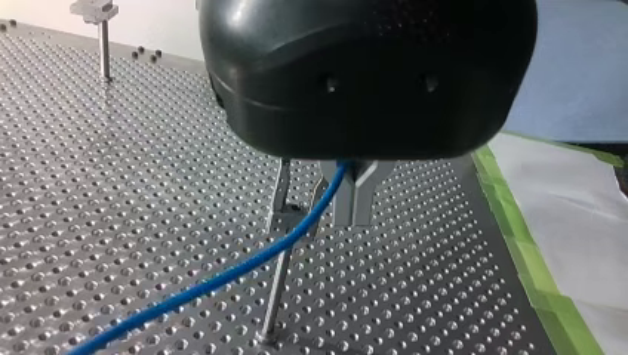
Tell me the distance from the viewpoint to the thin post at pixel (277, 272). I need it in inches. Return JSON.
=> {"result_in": 12}
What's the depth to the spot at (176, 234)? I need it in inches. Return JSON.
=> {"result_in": 16}
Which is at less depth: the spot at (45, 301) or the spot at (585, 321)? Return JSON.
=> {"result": "spot at (45, 301)"}
